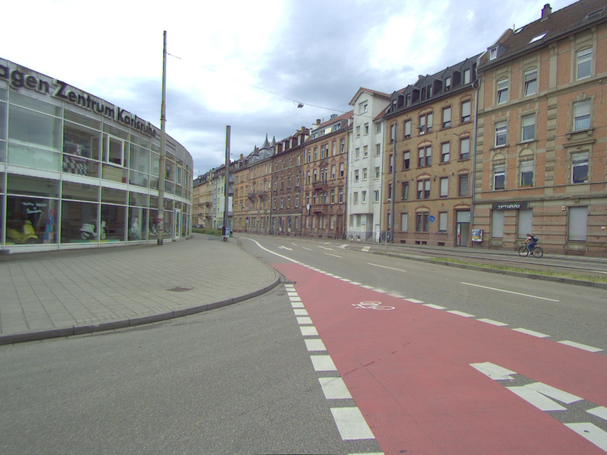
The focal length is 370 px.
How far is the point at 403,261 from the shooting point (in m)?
16.5

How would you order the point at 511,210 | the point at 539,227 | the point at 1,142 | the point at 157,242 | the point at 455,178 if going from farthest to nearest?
the point at 455,178 > the point at 511,210 > the point at 539,227 > the point at 157,242 > the point at 1,142

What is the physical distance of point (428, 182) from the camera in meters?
38.5

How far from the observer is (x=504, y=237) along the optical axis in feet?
102

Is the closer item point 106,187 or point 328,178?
point 106,187

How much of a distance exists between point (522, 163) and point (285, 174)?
43.4 meters

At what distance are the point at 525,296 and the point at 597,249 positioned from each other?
2209 cm

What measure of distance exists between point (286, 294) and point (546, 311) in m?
5.20

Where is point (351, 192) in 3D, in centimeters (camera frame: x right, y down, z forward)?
(631, -435, 4900)

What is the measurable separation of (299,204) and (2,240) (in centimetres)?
4965

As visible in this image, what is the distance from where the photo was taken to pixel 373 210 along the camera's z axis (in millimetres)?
46064

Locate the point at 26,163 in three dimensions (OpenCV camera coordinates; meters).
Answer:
(-11.37, -2.51, 15.19)

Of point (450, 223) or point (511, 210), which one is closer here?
point (511, 210)

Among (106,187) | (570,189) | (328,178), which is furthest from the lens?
(328,178)

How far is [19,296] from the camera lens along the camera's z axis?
6.98 m

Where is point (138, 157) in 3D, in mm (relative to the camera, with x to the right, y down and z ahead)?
(-10705, -4319, 24057)

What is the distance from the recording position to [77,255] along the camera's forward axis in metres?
13.9

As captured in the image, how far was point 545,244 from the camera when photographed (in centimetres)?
2826

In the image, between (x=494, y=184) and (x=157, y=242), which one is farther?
(x=494, y=184)

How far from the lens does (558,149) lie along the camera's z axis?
27.7 metres

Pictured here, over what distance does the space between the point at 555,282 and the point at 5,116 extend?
23.0 m

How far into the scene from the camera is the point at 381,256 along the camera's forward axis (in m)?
19.1

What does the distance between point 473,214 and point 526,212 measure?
181 inches
